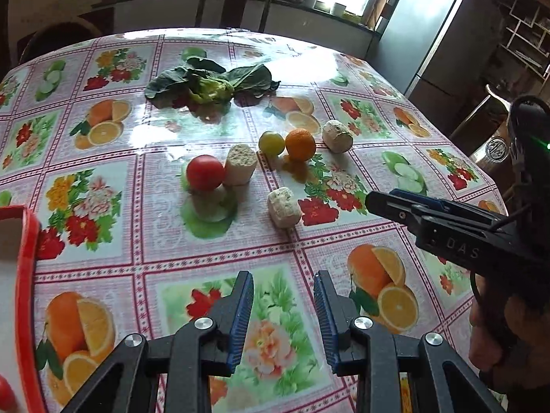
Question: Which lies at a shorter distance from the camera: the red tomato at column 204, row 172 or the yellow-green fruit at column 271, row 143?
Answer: The nearer one is the red tomato.

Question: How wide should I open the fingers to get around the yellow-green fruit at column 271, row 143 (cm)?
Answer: Maybe 2.7 cm.

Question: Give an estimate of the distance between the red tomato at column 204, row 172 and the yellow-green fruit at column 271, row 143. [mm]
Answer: It comes to 83 mm.

